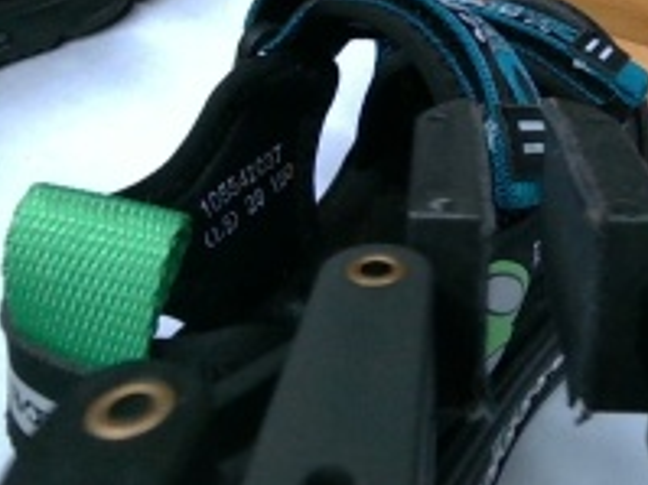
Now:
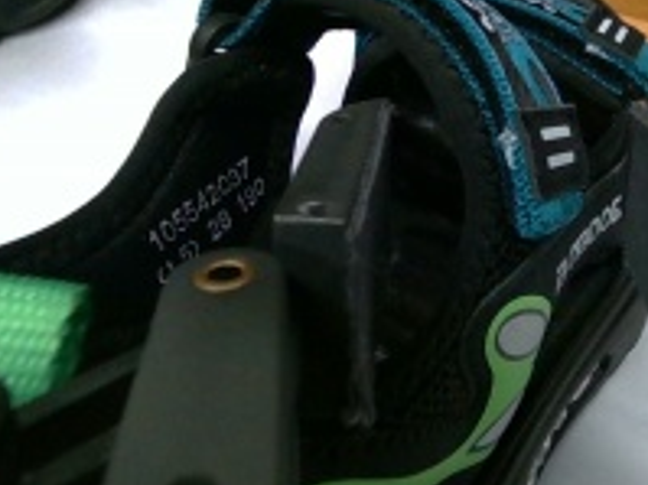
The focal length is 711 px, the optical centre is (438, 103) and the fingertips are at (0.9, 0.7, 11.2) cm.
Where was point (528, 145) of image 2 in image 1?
[506, 133]
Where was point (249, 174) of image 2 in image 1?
[281, 159]
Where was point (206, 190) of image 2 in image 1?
[246, 170]
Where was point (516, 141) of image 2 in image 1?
[496, 130]
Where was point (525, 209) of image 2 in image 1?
[502, 185]
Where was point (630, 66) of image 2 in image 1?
[611, 80]
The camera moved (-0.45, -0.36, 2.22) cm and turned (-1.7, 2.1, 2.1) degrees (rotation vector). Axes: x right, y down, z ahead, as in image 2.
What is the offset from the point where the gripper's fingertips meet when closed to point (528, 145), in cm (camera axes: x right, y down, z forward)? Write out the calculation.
Same point in image 1: (506, 133)
Lens distortion: small
With the camera's turn undone = (506, 133) rotated by (1.7, -2.1, -2.1) degrees = (480, 110)
Parallax in x = 480 - 528 = -48 px
Pixels from centre = 480 - 438 = 42 px
Depth = (focal length * move right - pixels from centre * move ahead) / parallax = (711 * (-0.45) - 42 * 2.22) / (-48) = (-319.95 - 93.24) / (-48) = -413.19 / (-48) = 8.6 cm
Right of the camera = (x - centre x) * depth / focal length = (528 - 438) * 8.6 / 711 = 1.1 cm
Down from the camera = (y - centre y) * depth / focal length = (145 - 103) * 8.6 / 711 = 0.5 cm
From the fingertips = (right, down, depth) - fingertips = (1.1, 0.5, 8.6) - (0.9, 0.7, 11.2) = (0.2, -0.2, -2.6) cm
Between the fingers? yes
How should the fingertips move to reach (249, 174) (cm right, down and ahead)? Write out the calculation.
Same point in image 1: (281, 159)
Lens distortion: small
With the camera's turn undone = (281, 159) rotated by (1.7, -2.1, -2.1) degrees = (256, 144)
Parallax in y = 144 - 174 = -30 px
Pixels from centre = 144 - 103 = 41 px
Depth = (focal length * move down - pixels from centre * move ahead) / parallax = (711 * (-0.36) - 41 * 2.22) / (-30) = (-255.96 - 91.02) / (-30) = -346.98 / (-30) = 11.6 cm
Right of the camera = (x - centre x) * depth / focal length = (249 - 438) * 11.6 / 711 = -3.1 cm
Down from the camera = (y - centre y) * depth / focal length = (174 - 103) * 11.6 / 711 = 1.2 cm
From the fingertips = (right, down, depth) - fingertips = (-3.1, 1.2, 11.6) - (0.9, 0.7, 11.2) = (-4.0, 0.5, 0.4) cm
Between the fingers? maybe
